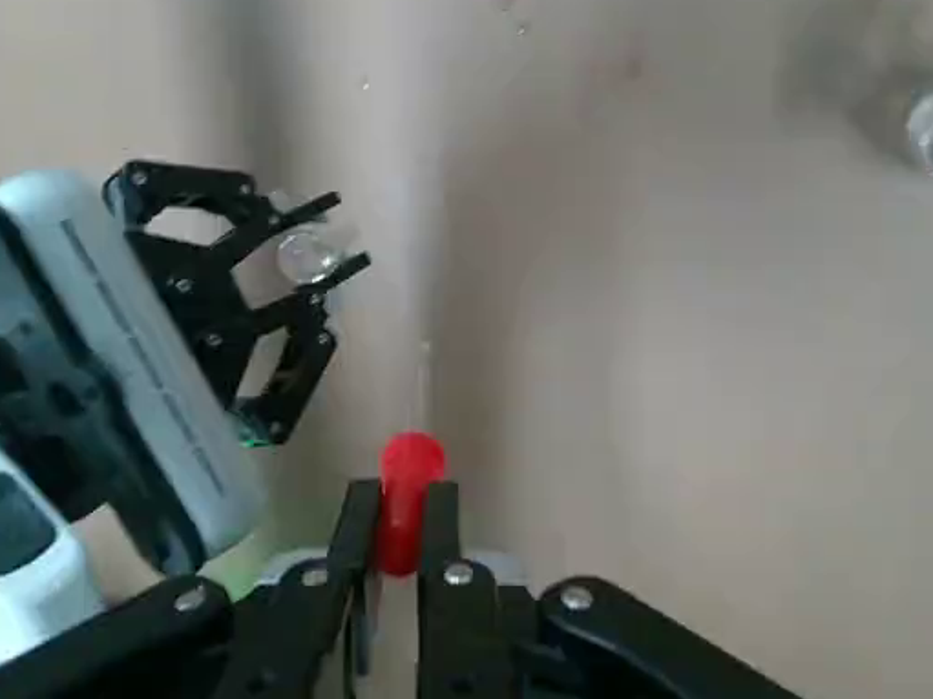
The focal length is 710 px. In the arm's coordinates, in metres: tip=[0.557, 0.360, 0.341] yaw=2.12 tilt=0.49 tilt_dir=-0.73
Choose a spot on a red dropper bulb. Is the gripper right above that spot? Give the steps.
Red dropper bulb: pixel (413, 464)
Where the gripper would land: (679, 234)
Gap right in the picture ≈ 0.000 m
Gap up in the picture ≈ 0.010 m, after correcting for the viewing angle (in raw pixels, the point is below the landing spot)
Picture right, in the arm's axes = (cos(yaw), sin(yaw)) = (cos(2.12), sin(2.12)) = (-0.522, 0.853)
Picture up, in the arm's axes = (-sin(yaw), cos(yaw)) = (-0.853, -0.522)
Move = gap right * picture right + gap up * picture up = 0.000 * (-0.522, 0.853) + 0.010 * (-0.853, -0.522) = (-0.009, -0.005) m
Goal = tip + move = (0.557, 0.360) + (-0.009, -0.005) = (0.548, 0.355) m
Distance to move = sqrt((-0.009)^2 + (-0.005)^2) = 0.010 m
Lined up (within 0.02 m)? 0.010 < 0.02, so yes
